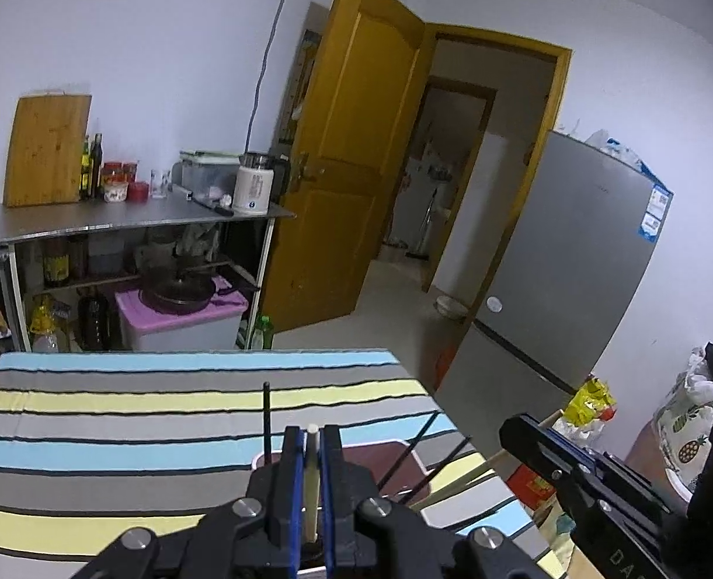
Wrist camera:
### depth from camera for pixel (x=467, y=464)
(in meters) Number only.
0.475

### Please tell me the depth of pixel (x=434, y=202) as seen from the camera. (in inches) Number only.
160.9

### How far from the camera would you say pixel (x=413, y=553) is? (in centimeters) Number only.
5.8

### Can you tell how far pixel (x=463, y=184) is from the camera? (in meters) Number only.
2.977

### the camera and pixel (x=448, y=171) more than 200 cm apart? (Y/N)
Y.

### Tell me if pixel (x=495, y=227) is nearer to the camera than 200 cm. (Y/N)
N.

